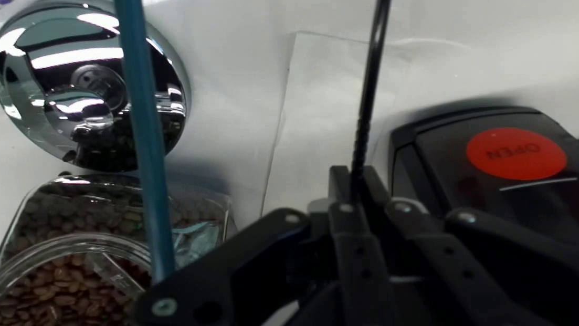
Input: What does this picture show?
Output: It shows a dark gripper over a pale surface with a shiny round metal object, a clear container of brown bean-like pieces, and a black object with a red-orange sticker.
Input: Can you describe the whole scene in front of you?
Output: Your dark gripper reaches in from the bottom over a pale surface, with a thin black rod and a blue rod crossing the view. On the left are a shiny chrome-like round object and clear containers holding small brown pieces. On the right sits a black object with a red-orange sticker.
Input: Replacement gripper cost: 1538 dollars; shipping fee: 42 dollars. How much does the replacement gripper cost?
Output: The replacement gripper costs 1538 dollars.
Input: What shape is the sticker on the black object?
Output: A rounded oval.
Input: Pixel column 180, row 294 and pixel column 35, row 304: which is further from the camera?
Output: pixel column 35, row 304
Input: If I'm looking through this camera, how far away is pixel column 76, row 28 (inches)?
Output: 9.3
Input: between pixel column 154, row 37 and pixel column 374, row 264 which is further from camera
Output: pixel column 154, row 37
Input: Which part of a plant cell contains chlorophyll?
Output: The chloroplasts.
